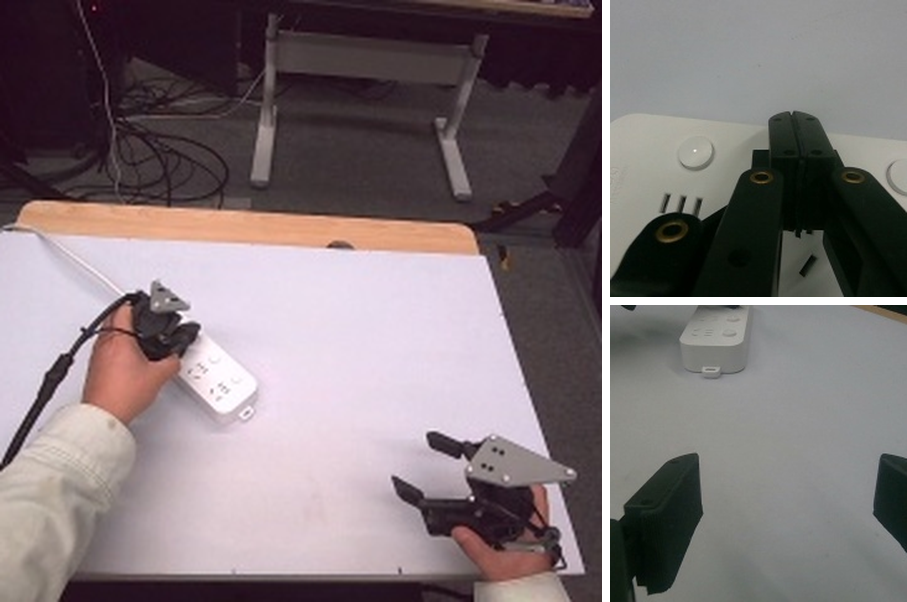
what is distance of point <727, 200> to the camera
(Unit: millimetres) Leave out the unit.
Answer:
105
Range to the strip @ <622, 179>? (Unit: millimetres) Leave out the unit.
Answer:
112
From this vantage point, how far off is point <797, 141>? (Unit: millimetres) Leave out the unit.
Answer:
91
